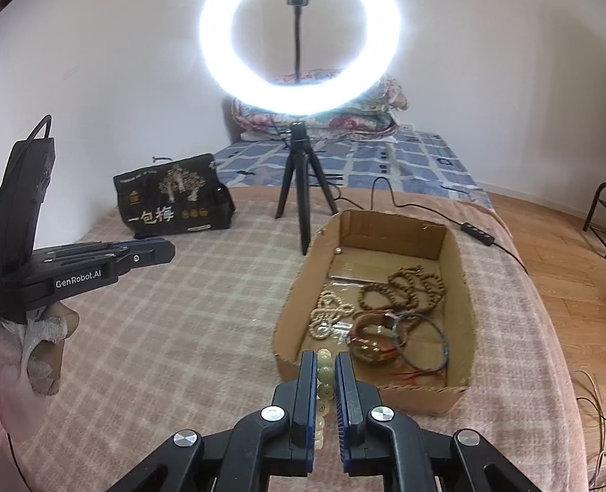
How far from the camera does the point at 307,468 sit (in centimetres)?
5.4

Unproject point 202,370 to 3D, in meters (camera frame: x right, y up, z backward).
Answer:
(-0.111, -0.130, -0.270)

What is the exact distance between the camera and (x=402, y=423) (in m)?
0.060

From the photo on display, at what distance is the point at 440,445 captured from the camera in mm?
53

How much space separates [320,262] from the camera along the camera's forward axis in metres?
0.355

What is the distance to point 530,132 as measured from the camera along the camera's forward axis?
1.195 metres

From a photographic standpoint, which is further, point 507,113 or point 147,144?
point 507,113

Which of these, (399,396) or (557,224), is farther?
(557,224)

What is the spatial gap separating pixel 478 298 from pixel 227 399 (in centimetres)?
33.0

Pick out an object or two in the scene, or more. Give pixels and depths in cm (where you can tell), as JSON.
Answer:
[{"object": "black tripod", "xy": [302, 186], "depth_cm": 43.2}, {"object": "bracelet", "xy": [325, 373]}, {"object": "black printed bag", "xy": [171, 200], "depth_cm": 49.6}, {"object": "lit ring light", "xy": [299, 40]}, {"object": "brown wooden bead strand", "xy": [410, 287]}, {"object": "box", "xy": [417, 399], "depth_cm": 18.5}]

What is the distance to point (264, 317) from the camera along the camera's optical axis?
0.328 m

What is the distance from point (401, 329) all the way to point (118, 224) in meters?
0.678

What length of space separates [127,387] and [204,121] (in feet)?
3.518

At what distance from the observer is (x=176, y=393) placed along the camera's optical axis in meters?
0.246

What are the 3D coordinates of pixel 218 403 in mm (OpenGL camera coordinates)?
(-86, -150, -237)

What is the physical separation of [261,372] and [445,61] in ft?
5.587

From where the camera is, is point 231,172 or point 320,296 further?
point 231,172

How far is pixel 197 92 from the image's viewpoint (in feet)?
3.141
